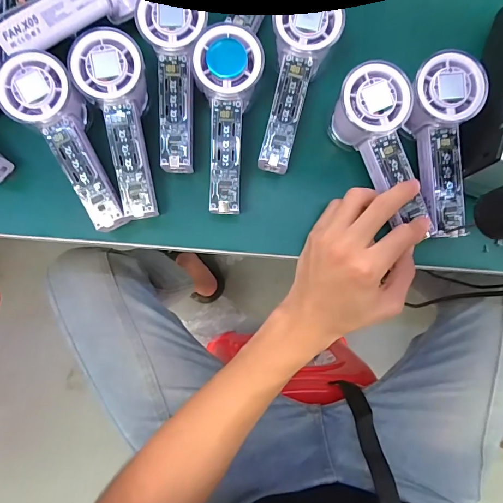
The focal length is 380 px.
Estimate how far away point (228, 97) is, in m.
0.307
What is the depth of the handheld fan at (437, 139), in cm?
32.2
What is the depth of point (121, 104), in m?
0.305
